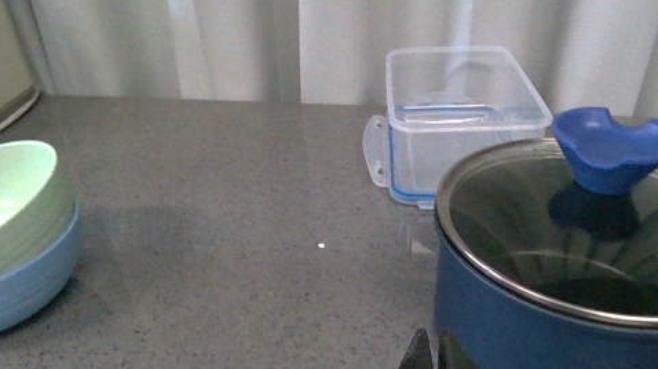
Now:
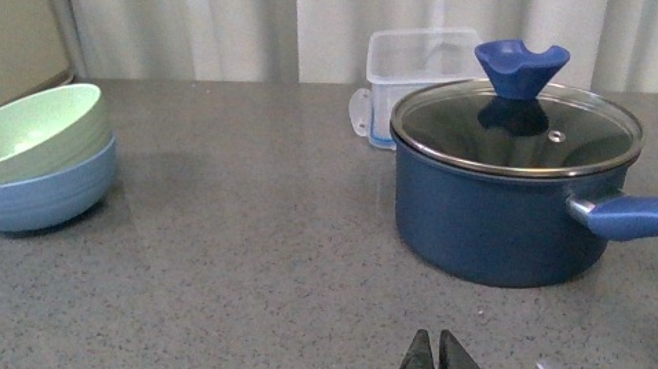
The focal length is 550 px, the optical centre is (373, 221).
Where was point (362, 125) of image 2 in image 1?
[381, 171]
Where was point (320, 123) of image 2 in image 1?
[328, 162]
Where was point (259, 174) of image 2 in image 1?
[259, 241]
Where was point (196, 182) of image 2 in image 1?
[182, 254]
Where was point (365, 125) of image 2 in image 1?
[384, 171]
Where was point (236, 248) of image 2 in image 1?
[234, 366]
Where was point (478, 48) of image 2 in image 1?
[554, 121]
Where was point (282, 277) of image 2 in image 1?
out of view
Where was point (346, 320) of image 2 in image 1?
out of view
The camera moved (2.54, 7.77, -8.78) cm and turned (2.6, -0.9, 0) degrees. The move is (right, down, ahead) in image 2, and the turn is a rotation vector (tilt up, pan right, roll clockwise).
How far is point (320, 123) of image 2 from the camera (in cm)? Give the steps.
In image 1: (328, 162)
Lens distortion: small
With the camera's turn undone = (328, 162) rotated by (-2.6, 0.9, 0) degrees = (337, 187)
Shift in y = 187 - 123 = 64 px
Pixels from centre = 187 - 221 = -34 px
Depth = (focal length · move down - pixels from centre · move ahead) / shift = (550 · 7.77 - (-34) · (-8.78)) / 64 = (4273.5 - 298.52) / 64 = 3974.98 / 64 = 62.1 cm
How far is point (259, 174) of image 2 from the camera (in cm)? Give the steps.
In image 1: (259, 241)
Lens distortion: small
With the camera's turn undone = (259, 241) rotated by (-2.6, 0.9, 0) degrees = (268, 266)
Shift in y = 266 - 174 = 92 px
Pixels from centre = 266 - 221 = 45 px
Depth = (focal length · move down - pixels from centre · move ahead) / shift = (550 · 7.77 - 45 · (-8.78)) / 92 = (4273.5 - (-395.1)) / 92 = 4668.6 / 92 = 50.7 cm
